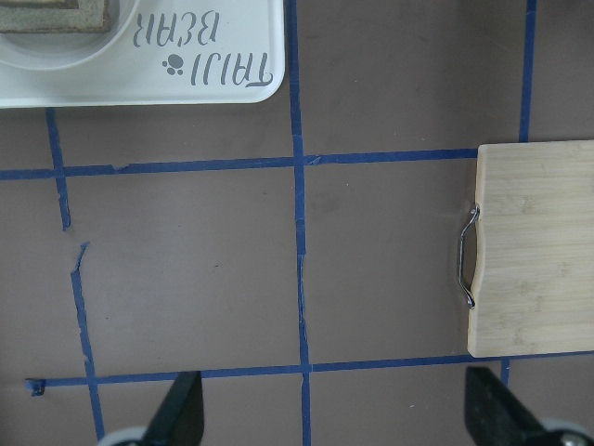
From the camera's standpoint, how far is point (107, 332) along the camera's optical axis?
1.559ft

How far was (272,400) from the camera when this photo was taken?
0.502 meters

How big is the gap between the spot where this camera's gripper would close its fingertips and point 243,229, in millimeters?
310

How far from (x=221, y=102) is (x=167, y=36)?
0.079 meters

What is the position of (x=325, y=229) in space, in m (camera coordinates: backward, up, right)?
(-0.461, -0.007, 0.028)

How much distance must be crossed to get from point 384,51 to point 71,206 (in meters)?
0.353

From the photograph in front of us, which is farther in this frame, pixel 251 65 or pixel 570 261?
pixel 570 261

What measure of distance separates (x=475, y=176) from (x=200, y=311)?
330mm

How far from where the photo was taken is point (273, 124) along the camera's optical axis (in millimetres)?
436

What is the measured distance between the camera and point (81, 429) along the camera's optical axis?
0.500 metres

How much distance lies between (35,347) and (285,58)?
41.1cm

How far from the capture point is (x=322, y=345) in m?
0.489

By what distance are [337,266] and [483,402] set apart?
340 millimetres

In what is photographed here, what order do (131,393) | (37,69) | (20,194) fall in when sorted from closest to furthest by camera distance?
(37,69), (20,194), (131,393)

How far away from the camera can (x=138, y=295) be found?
46.8 centimetres

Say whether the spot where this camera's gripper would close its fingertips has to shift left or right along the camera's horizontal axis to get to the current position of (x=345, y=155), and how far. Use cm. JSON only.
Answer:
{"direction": "right", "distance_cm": 3.6}

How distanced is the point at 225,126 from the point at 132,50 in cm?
11.1

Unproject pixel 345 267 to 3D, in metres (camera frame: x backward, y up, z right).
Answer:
(-0.471, -0.048, 0.051)

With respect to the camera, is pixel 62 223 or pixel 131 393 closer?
pixel 62 223

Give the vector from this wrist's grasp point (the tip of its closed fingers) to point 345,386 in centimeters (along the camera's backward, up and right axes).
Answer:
(-34.1, -13.1, 4.2)

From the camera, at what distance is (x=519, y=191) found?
17.48 inches

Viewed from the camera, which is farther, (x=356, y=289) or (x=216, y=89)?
(x=356, y=289)

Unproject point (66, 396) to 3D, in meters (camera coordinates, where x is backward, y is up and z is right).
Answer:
(-0.490, -0.197, -0.265)

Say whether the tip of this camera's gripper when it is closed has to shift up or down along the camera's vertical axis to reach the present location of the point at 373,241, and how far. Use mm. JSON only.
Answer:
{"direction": "up", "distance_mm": 38}

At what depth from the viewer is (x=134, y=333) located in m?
0.477

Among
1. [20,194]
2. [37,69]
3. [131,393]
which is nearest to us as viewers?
[37,69]

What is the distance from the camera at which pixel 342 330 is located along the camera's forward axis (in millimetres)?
486
